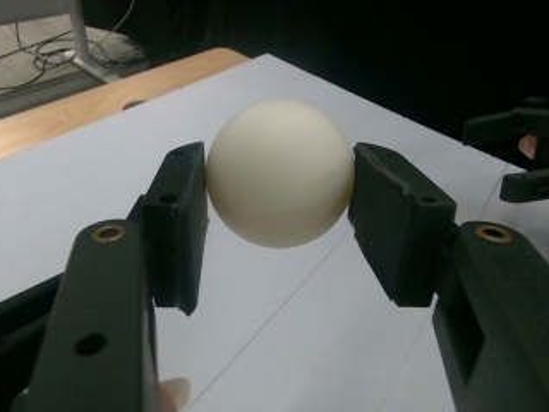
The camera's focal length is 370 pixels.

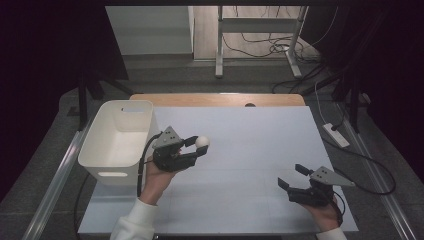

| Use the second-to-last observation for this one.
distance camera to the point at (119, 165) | 14.5 inches. |
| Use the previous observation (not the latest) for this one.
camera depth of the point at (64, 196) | 12.8 inches. |
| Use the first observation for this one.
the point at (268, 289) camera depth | 11.5 inches. |
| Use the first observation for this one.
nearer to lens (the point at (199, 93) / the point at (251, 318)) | The point at (251, 318). |
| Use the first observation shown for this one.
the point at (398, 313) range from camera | 11.8 inches. |
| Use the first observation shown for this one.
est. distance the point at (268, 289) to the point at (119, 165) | 7.9 inches. |
